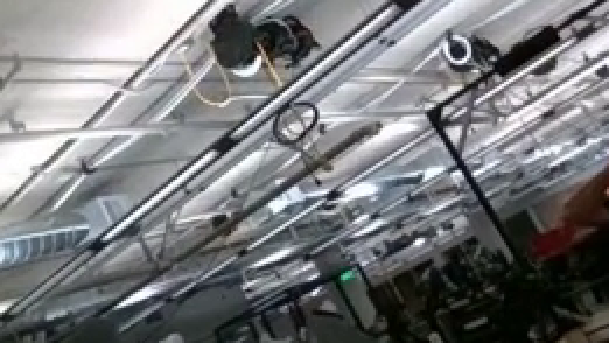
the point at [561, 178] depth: 5.4 meters
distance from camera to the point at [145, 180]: 5.6 meters
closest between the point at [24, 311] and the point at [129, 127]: The point at [129, 127]
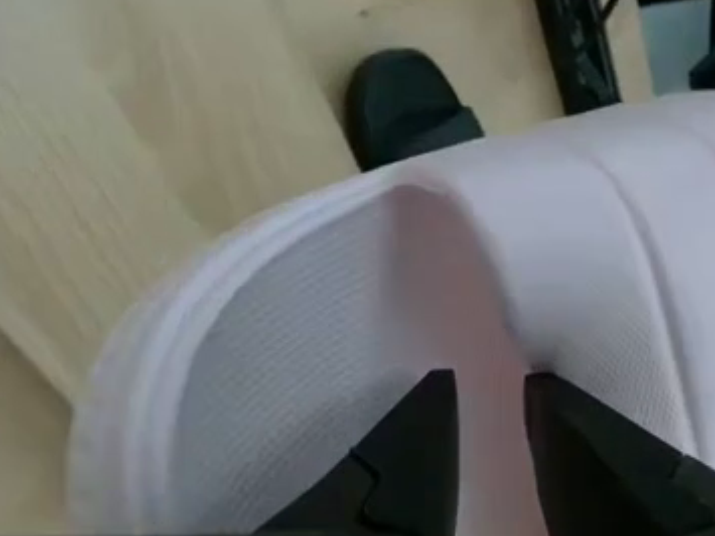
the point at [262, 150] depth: 0.3 meters
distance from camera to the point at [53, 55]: 0.3 meters
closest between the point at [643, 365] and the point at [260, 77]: The point at [643, 365]
